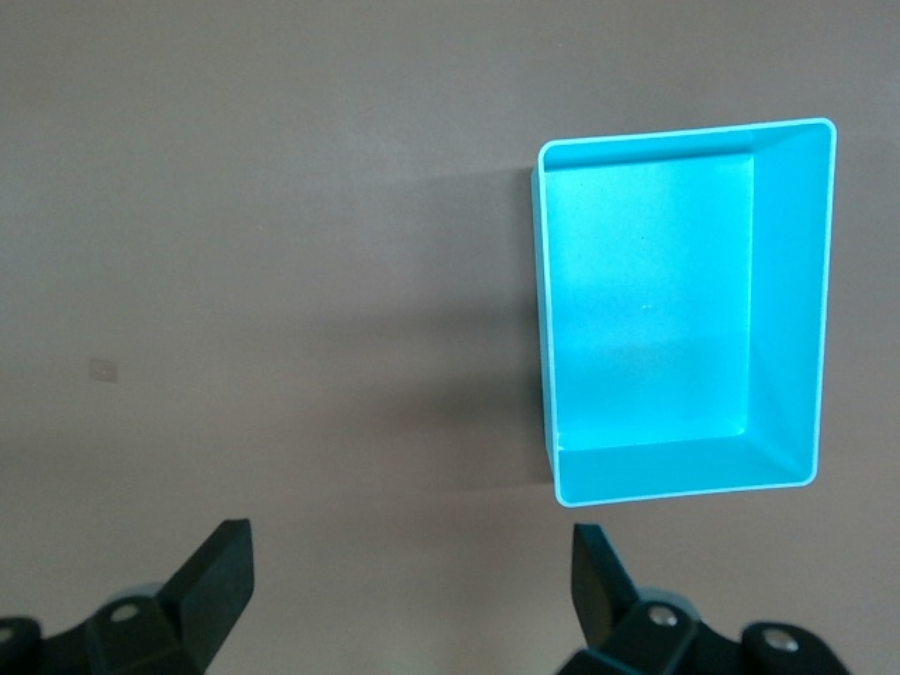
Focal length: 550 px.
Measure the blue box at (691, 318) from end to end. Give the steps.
True size ≈ 32.4 cm
Edges: (682, 131), (701, 492)
Size in the image = √((701 - 682)² + (492 - 131)²) = 361 px
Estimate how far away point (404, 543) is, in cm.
61.1
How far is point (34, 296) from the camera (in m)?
0.55
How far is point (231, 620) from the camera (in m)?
0.13
